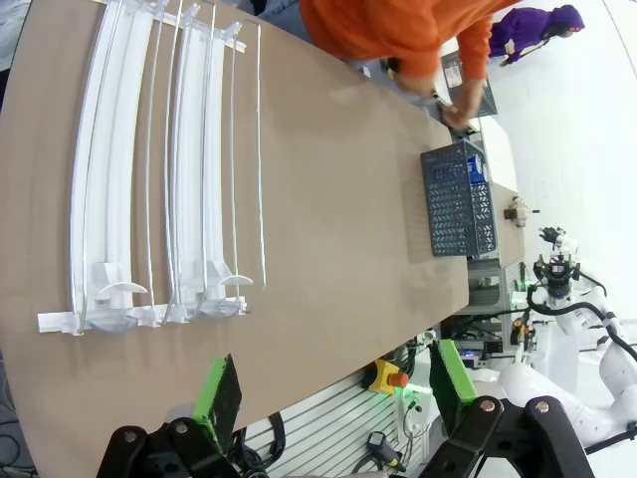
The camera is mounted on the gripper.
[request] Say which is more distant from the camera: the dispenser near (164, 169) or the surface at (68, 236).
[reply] the dispenser near (164, 169)
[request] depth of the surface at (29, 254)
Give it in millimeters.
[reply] 249 millimeters
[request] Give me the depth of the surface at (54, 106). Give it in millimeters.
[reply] 264 millimeters
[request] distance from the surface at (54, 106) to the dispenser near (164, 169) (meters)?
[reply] 0.147 meters
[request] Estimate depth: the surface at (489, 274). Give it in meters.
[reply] 2.610 meters
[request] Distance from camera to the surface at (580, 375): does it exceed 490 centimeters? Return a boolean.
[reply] false
